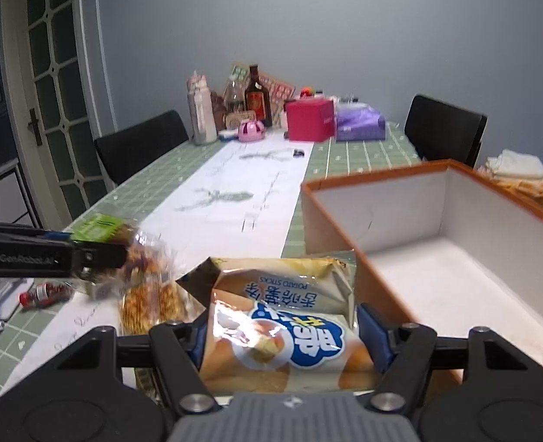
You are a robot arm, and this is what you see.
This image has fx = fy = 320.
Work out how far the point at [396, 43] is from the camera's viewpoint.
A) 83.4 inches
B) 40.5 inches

B

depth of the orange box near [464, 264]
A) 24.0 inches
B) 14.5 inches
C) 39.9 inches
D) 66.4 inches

B

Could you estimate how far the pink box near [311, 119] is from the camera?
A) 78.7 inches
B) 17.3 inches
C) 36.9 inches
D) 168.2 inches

C

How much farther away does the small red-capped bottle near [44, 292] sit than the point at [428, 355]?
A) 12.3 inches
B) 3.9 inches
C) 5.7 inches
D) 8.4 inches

A

